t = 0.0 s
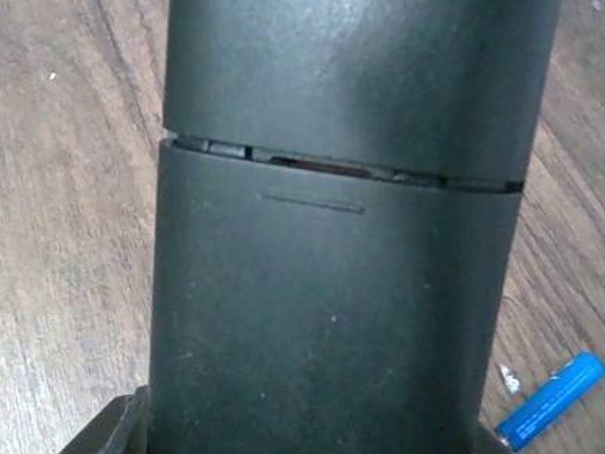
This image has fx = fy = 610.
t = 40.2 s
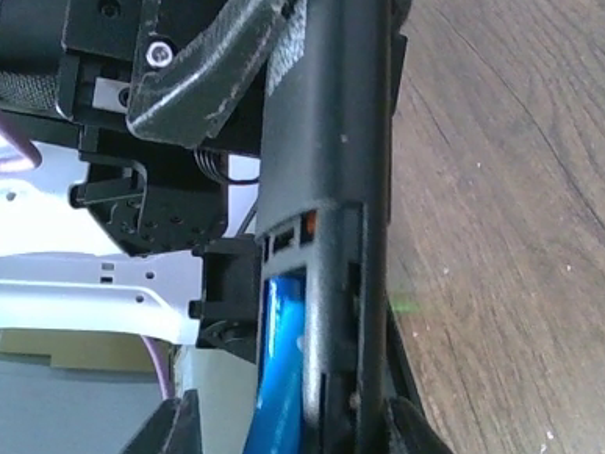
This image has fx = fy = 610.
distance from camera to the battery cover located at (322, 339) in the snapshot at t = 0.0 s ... 65 mm
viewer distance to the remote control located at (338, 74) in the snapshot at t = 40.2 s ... 92 mm
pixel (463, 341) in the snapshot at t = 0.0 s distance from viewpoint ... 67 mm
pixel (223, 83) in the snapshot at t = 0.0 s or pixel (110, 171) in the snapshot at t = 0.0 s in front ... pixel (223, 83) in the snapshot at t = 0.0 s
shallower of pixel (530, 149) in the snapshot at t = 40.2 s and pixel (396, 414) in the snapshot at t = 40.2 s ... pixel (396, 414) in the snapshot at t = 40.2 s
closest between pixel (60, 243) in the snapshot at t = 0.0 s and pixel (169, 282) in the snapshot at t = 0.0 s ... pixel (169, 282) in the snapshot at t = 0.0 s
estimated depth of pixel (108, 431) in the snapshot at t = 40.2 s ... 3138 mm
